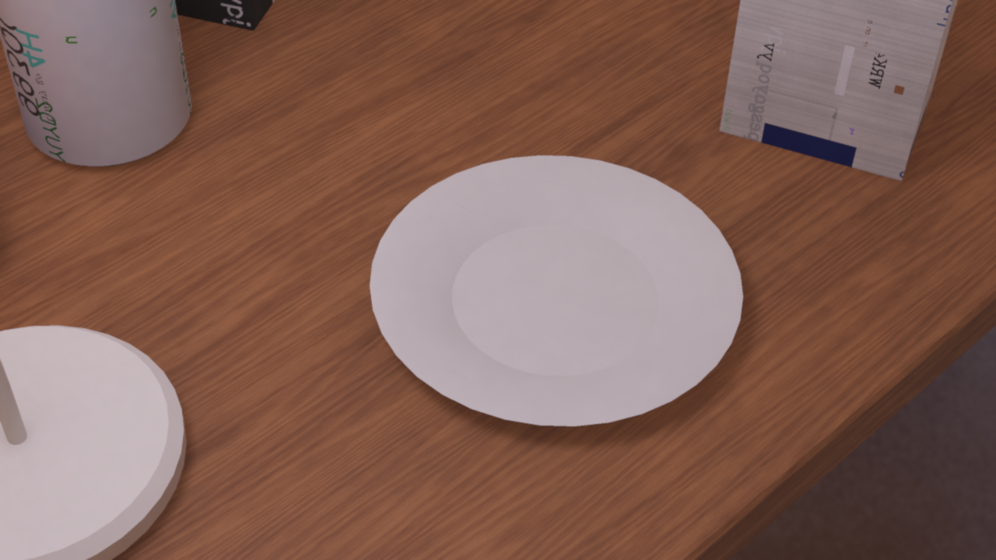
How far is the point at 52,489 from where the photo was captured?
55.7 centimetres

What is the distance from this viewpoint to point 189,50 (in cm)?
76.3

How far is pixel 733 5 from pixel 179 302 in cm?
33.4

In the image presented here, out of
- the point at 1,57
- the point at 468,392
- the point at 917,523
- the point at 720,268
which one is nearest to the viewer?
the point at 468,392

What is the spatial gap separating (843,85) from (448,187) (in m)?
0.18

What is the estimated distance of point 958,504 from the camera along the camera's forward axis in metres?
1.64

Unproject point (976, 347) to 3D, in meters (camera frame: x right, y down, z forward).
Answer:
(0.560, 0.079, 1.794)

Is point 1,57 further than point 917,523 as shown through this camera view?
No

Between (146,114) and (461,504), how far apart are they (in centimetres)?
23.9

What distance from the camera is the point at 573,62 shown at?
762 millimetres

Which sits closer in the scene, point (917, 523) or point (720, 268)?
point (720, 268)

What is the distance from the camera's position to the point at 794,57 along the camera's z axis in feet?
2.24

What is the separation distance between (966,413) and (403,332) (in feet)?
4.10

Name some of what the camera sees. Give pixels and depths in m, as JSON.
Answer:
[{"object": "plate", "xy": [556, 290], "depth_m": 0.649}]

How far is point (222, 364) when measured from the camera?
0.62 m

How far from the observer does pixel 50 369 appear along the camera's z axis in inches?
23.48

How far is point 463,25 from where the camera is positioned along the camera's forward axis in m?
0.78

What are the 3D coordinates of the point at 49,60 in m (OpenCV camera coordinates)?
(-0.191, -0.093, 0.652)
